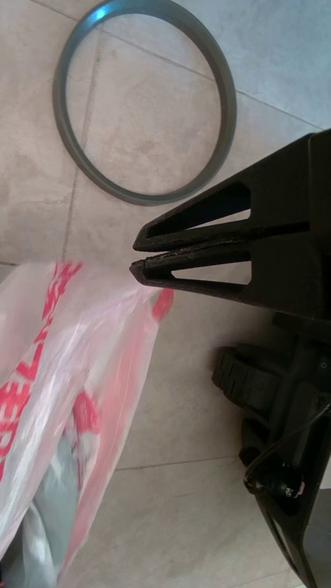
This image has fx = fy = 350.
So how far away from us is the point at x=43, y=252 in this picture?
435 mm
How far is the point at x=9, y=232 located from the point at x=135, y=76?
257 mm
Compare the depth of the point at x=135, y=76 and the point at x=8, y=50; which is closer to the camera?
The point at x=8, y=50
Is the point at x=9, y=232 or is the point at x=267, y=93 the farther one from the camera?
The point at x=267, y=93
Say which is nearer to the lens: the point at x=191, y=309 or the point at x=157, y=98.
The point at x=157, y=98
